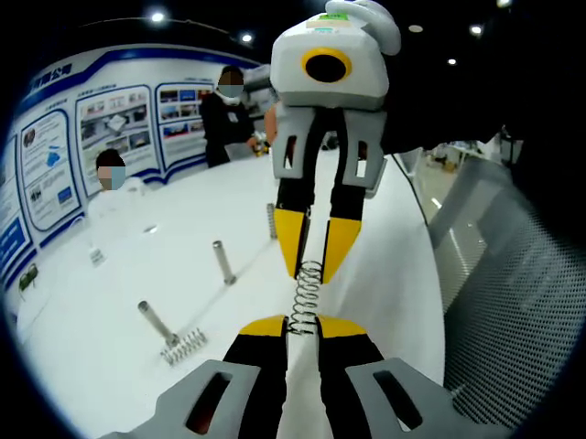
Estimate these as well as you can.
(1) How much extra distance from the camera does the spot at pixel (328, 298) have compared with the spot at pixel (387, 343) in m?
Solution: 0.059
(2) Let me check the distance from the spot at pixel (387, 343) to the spot at pixel (448, 169). Measure in m.
Solution: 4.735
(3) I'm trying to tell which is farther from the camera, the spot at pixel (237, 168) or the spot at pixel (345, 173).
Solution: spot at pixel (237, 168)
(4) Need depth of the spot at pixel (448, 169) from the camera. Measure in m.
Solution: 3.265
(5) Would you say the spot at pixel (443, 333) sits under 0.07 meters away from the camera? (Y/N)
Solution: N
(6) Estimate the distance between the camera and the spot at pixel (192, 326). Measure in m.
Solution: 0.164
